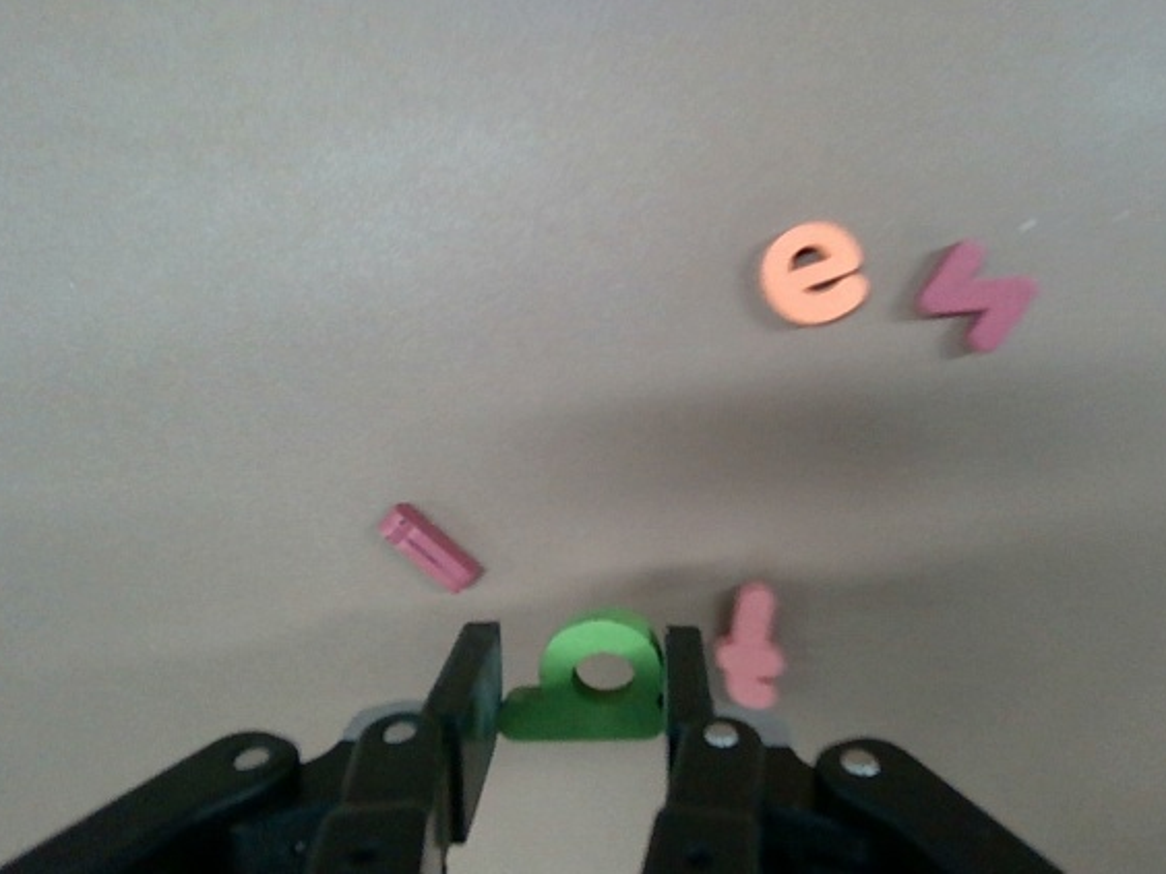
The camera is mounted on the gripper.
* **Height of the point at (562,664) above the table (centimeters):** 6.8
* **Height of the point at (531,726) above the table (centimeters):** 6.8
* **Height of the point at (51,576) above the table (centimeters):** 0.0
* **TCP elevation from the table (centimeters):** 5.8
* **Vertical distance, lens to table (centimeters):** 21.4
